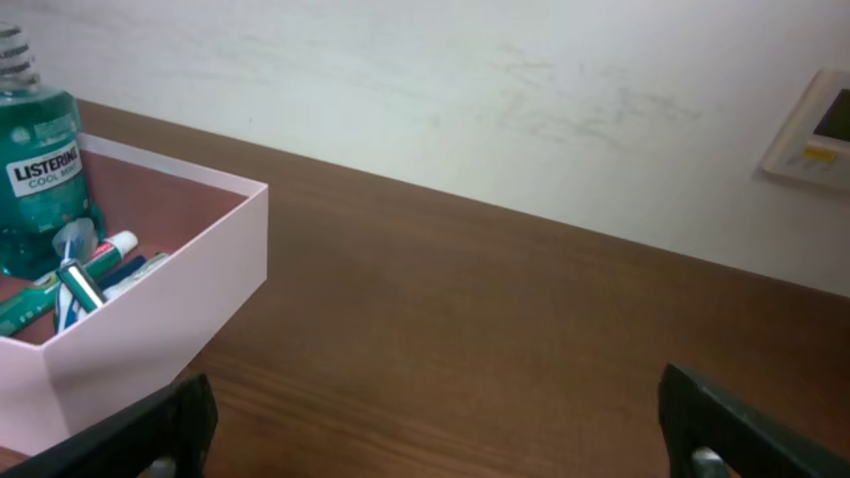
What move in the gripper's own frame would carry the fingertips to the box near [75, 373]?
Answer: Left by 6.3 in, down by 2.7 in, forward by 3.2 in.
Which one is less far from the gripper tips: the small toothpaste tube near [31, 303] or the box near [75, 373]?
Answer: The box.
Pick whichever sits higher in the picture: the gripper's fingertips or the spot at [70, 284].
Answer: The spot at [70, 284].
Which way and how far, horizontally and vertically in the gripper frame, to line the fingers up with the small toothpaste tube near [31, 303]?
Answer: Left by 10.5 in, down by 3.6 in.
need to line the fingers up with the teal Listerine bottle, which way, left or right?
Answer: Left.
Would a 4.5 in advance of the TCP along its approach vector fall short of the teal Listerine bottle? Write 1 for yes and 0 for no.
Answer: 1
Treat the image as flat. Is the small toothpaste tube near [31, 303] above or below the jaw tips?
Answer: Above.
